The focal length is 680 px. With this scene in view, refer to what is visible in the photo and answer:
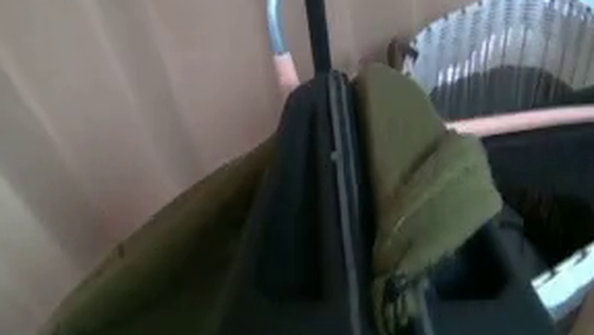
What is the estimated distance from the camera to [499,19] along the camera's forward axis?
1.047 m

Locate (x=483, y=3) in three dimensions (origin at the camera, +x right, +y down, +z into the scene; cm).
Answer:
(28.2, -25.0, 101.0)

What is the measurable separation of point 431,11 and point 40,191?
2.570 ft

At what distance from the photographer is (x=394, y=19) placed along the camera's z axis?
1.209 metres

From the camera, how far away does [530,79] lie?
3.683 ft

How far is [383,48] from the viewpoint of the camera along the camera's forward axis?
1.244 m

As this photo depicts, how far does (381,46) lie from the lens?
1.233 m

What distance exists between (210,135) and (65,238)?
0.260 m

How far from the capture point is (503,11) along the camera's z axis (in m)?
1.039

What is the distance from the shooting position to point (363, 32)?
116.7cm

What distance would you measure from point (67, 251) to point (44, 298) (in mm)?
95

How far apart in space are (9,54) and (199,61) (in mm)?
273

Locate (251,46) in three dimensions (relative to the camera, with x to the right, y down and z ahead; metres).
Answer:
(-0.068, -0.180, 0.997)

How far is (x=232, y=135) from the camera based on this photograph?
1099 mm

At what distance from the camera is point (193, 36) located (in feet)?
3.013

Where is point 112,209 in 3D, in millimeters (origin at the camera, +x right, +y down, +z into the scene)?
(-275, 62, 1016)
